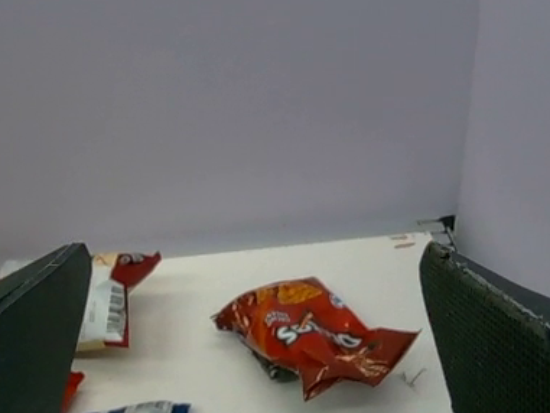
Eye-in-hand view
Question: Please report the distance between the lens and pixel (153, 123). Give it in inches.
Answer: 31.4 in

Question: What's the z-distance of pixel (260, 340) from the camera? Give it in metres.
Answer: 0.646 m

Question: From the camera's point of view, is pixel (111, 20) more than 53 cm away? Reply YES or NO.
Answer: YES

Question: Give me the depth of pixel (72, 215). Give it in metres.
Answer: 0.883 m

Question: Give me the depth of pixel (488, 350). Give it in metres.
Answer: 0.106 m

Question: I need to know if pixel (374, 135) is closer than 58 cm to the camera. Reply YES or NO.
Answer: NO

